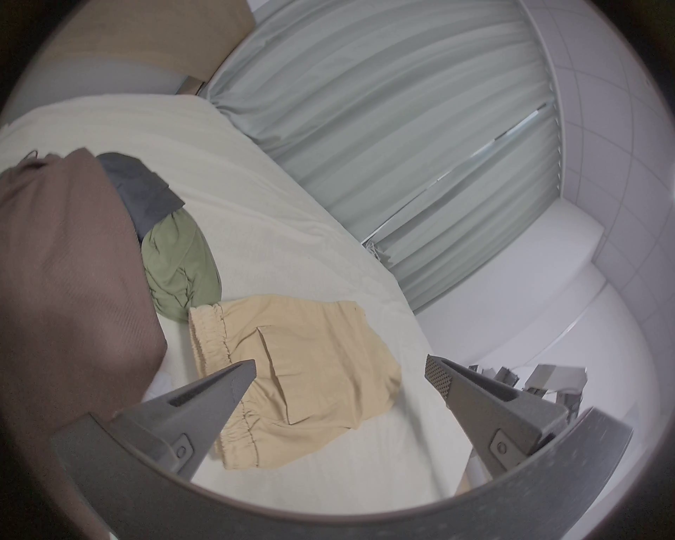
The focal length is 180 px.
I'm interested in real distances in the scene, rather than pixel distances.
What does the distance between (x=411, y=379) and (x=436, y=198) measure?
1.244m

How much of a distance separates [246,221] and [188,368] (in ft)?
1.017

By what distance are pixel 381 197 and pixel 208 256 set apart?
118.8 cm

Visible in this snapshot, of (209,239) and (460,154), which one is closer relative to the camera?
(209,239)

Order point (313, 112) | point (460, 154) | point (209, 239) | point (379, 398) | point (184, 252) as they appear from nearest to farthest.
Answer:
1. point (184, 252)
2. point (209, 239)
3. point (379, 398)
4. point (313, 112)
5. point (460, 154)

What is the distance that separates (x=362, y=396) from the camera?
0.272 m

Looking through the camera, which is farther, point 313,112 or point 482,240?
point 482,240

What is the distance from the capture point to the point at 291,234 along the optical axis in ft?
1.661

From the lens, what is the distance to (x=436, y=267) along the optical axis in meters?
1.712

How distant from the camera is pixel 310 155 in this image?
942 mm

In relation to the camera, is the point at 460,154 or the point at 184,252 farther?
the point at 460,154

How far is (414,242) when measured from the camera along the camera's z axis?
147.4cm

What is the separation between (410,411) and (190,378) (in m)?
0.511

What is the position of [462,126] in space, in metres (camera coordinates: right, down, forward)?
(0.846, -0.968, 0.869)

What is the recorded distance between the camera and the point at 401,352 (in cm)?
61.3

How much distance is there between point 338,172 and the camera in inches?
40.83

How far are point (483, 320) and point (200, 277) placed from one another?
93.08 inches

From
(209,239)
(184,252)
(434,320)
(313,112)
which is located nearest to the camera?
(184,252)

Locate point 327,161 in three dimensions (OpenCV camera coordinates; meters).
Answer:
(-0.056, -0.643, 0.984)

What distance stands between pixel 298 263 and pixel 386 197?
992 millimetres

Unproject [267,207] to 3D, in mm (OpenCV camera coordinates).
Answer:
(-200, -182, 489)

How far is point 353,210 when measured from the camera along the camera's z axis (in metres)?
1.232

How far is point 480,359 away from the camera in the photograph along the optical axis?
1555 millimetres
